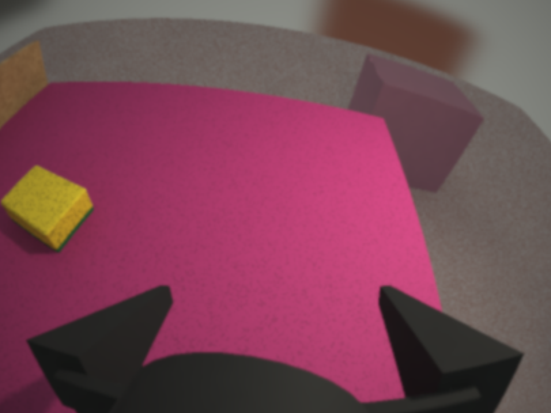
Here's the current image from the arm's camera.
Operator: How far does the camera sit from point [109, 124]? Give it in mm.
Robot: I'd say 409 millimetres.
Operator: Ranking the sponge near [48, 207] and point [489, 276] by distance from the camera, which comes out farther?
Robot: The farther one is point [489, 276].
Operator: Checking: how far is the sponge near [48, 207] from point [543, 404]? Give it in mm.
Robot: It's about 1967 millimetres.
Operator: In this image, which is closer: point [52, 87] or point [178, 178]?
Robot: Point [178, 178] is nearer the lens.
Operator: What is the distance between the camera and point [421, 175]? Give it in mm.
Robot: Close to 1666 millimetres.
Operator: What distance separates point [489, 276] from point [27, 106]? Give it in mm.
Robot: About 2023 millimetres apart.
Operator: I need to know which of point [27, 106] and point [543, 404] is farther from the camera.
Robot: My answer is point [543, 404].
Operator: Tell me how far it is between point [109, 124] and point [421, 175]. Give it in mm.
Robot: Just about 1703 millimetres.
